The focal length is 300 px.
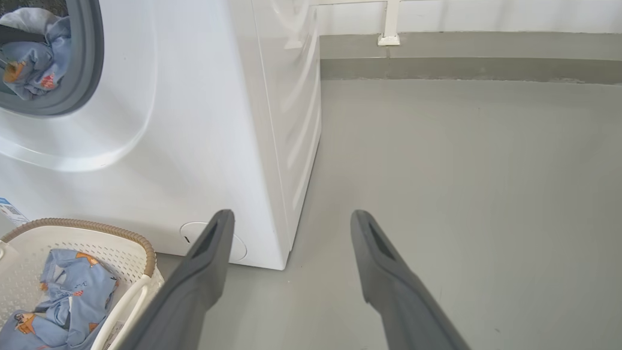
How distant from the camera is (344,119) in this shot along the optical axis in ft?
2.750

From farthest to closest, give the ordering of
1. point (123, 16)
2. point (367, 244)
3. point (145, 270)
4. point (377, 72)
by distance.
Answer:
point (377, 72), point (145, 270), point (123, 16), point (367, 244)

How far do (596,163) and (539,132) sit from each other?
0.129 meters

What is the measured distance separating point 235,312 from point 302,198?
226 millimetres

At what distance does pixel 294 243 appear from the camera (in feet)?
1.736

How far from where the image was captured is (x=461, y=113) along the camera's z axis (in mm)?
825

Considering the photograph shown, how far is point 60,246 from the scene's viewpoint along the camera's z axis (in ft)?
1.447

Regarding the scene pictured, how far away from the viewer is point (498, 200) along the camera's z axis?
589 mm

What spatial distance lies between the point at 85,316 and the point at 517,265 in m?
0.648

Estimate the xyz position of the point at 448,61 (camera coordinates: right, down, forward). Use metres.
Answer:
(0.425, -0.353, 0.958)

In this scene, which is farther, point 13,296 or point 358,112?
point 358,112

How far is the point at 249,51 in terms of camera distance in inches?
9.76

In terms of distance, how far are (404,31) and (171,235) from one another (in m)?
1.078

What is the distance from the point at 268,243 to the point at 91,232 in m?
0.272

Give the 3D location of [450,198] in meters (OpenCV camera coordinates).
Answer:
(0.265, 0.045, 0.597)

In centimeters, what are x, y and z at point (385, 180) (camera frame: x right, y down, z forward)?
(15.5, 1.2, 64.6)

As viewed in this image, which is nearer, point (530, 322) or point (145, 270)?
point (145, 270)

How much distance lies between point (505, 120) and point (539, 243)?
0.390 m

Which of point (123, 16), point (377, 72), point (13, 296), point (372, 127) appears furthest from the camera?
point (377, 72)

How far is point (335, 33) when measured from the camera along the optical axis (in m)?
1.107

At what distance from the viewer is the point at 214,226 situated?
9.1 cm

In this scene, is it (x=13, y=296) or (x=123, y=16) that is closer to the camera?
(x=123, y=16)

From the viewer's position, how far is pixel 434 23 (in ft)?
3.581
